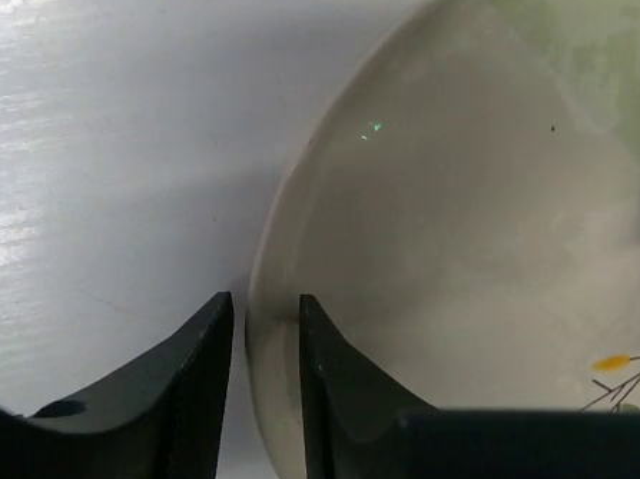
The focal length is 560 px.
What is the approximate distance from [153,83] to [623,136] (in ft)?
0.422

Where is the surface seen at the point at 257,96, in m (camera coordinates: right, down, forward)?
(-0.015, -0.035, 0.135)

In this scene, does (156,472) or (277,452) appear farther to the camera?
(277,452)

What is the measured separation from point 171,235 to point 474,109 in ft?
0.277

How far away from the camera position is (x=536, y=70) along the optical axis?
0.148 metres

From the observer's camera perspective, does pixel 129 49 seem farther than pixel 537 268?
No

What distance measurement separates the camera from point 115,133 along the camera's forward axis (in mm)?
128

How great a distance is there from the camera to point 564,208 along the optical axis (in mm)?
164

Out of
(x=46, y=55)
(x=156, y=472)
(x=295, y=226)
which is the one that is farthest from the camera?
(x=295, y=226)

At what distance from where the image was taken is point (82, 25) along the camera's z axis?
0.389 ft

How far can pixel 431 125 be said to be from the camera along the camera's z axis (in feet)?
0.475

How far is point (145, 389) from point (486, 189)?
10.8cm

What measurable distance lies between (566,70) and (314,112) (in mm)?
68

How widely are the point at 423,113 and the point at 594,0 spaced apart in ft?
0.176

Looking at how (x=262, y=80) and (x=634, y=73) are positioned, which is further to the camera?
(x=634, y=73)

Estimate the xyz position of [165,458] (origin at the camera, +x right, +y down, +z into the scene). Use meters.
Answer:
(-0.019, 0.027, 0.068)

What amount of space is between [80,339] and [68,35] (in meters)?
0.075

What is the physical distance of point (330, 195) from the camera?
144mm

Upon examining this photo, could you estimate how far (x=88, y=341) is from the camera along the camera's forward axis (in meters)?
0.142

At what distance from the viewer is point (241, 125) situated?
0.446ft

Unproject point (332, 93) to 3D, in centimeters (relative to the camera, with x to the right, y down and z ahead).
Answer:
(0.3, -3.6, 13.9)

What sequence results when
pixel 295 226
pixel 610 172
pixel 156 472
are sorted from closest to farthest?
pixel 156 472
pixel 295 226
pixel 610 172

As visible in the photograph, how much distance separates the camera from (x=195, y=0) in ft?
0.407
